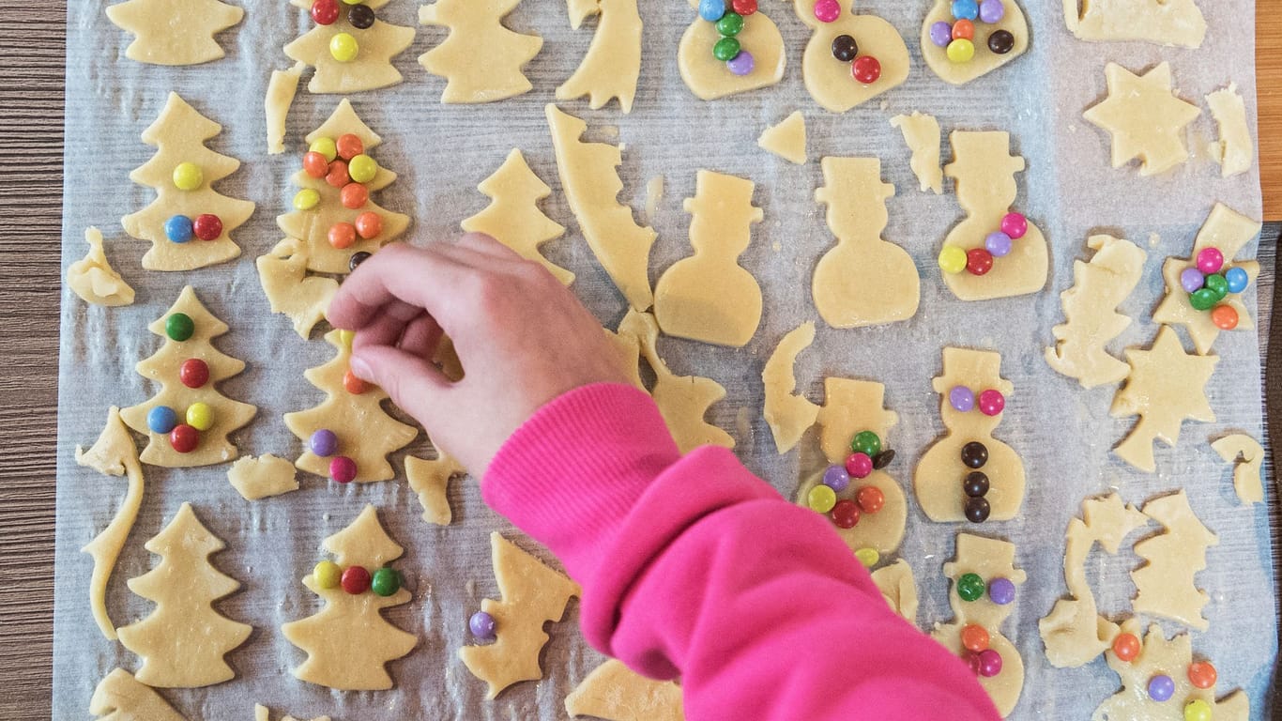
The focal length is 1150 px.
point-to-point distance the raw cookie dough seen at 116,531–the point at 1184,457: 444 mm
spatial distance the point at 835,223 to the star-shaped cookie dough seen at 1144,118: 143 mm
the point at 1184,457 z-depth: 501 mm
the raw cookie dough seen at 116,531 z distance from camera: 449 mm
